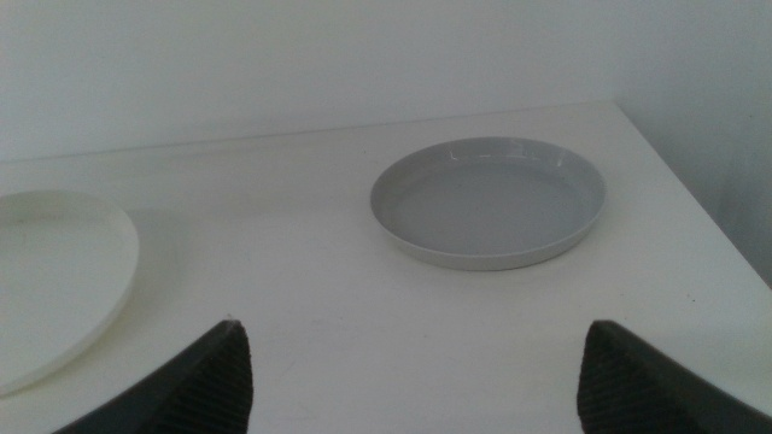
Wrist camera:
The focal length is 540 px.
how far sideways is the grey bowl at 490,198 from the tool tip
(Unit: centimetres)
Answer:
right by 7.9 cm
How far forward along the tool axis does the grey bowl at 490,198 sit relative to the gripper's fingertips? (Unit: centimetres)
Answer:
33.3 cm
